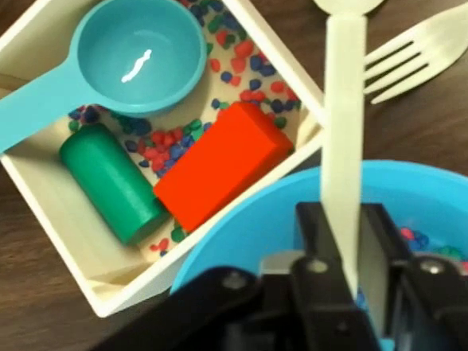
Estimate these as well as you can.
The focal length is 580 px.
Would you mind estimating how wide the green cylinder is? (in centimeters)
about 2.9 centimetres
I'd like the real length of the green cylinder, please. (in centimeters)
about 6.4 centimetres
the cream spoon vs the red block, which is further away
the red block
Compare the depth of the teal scoop and the wooden box; which is closer to the camera?
the wooden box
At what distance from the camera does the green cylinder appear? (in centimeters)
about 28.8 centimetres
